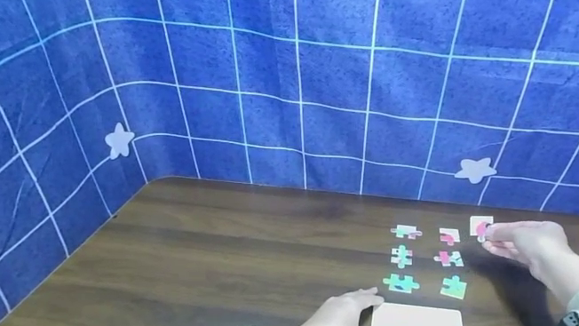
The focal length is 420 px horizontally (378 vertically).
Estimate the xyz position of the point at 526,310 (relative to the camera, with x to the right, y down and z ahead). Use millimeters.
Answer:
(300, 208, 502)

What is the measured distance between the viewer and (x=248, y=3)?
581 mm

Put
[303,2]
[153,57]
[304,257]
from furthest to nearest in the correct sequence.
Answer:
[153,57], [304,257], [303,2]

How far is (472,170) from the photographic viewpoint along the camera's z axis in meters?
0.650

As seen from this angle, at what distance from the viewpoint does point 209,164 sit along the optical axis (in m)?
0.823

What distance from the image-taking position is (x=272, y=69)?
0.636 m

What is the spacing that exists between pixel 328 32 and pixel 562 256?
0.412 meters

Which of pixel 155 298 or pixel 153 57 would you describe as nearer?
pixel 155 298

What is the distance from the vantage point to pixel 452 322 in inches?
19.64

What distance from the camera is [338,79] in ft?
1.979

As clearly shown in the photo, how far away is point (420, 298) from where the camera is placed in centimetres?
53.8

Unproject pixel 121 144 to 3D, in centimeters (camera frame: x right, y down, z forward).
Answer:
(-28.0, -3.4, 75.9)

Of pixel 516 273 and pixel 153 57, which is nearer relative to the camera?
pixel 516 273

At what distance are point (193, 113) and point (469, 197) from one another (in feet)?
1.651

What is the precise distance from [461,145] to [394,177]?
0.143 metres

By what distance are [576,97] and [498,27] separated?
158mm

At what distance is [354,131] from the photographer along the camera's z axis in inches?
26.06

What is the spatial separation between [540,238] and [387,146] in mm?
278

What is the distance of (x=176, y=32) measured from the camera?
653 millimetres

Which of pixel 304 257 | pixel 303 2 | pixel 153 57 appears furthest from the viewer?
pixel 153 57

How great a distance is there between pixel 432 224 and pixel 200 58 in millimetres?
468

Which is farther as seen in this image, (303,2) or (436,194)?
(436,194)

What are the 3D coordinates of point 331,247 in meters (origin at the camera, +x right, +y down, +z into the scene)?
(0.064, 0.141, 0.639)
